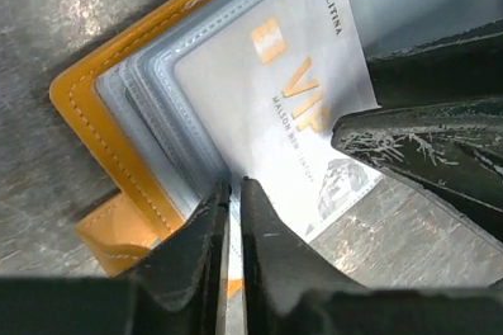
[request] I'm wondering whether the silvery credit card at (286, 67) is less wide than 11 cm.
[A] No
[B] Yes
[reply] B
